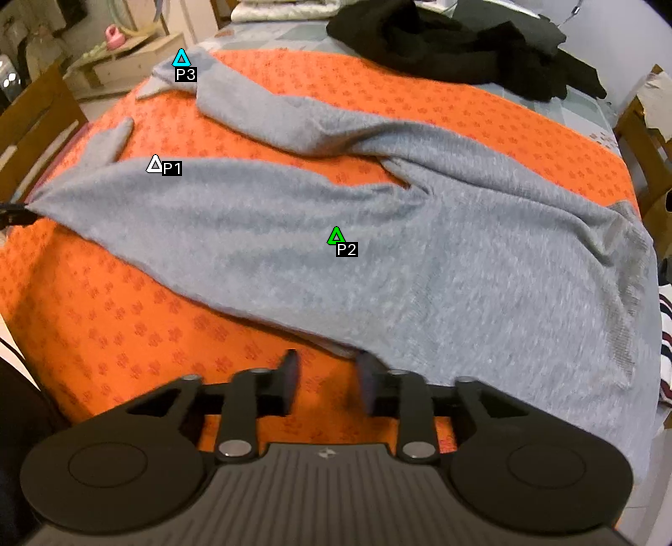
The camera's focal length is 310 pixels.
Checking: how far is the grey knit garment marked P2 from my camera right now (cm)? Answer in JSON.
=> {"estimate_cm": 21.9}
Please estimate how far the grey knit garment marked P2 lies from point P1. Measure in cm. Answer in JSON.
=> {"estimate_cm": 19.5}
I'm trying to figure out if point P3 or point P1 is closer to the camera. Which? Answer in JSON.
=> {"estimate": "point P1"}
